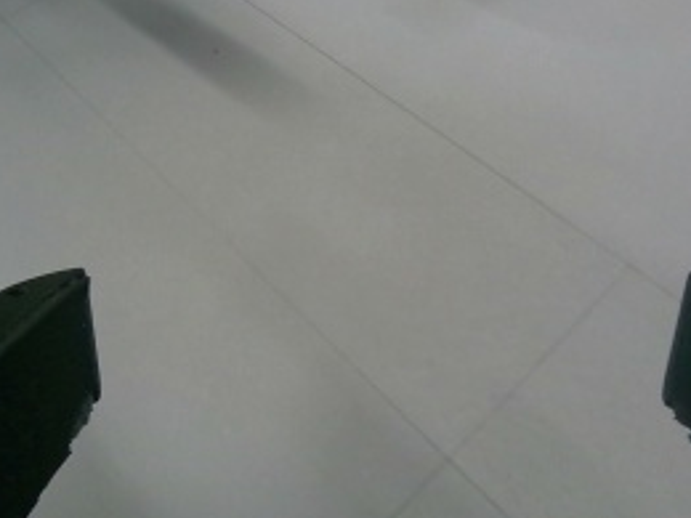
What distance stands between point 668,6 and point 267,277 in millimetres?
213

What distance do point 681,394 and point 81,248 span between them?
208 mm

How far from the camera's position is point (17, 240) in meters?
0.23

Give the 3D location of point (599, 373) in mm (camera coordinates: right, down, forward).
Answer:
(81, 37, 187)

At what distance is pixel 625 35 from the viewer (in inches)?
9.90

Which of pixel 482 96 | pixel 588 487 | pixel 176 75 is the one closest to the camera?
pixel 588 487

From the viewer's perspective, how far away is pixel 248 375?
7.71 inches

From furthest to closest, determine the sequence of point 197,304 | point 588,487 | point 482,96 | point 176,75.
1. point 176,75
2. point 482,96
3. point 197,304
4. point 588,487

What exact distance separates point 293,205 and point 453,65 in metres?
0.10

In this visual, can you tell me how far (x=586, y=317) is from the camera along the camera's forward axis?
0.20 meters

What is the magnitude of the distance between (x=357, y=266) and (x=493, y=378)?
61mm

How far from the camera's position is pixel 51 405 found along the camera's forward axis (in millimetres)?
75

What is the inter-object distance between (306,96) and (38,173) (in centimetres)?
12.1

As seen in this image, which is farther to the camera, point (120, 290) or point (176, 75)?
point (176, 75)

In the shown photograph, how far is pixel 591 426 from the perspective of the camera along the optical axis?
18.0 centimetres

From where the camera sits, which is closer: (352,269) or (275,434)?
(275,434)

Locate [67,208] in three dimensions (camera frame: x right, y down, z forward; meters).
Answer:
(-0.115, -0.021, 0.234)

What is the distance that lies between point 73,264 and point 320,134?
0.11 metres

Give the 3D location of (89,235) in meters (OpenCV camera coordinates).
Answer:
(-0.103, -0.010, 0.228)

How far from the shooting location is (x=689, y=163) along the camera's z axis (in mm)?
219

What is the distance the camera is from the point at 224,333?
0.20 m

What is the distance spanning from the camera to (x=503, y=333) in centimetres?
19.5

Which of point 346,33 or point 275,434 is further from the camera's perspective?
point 346,33
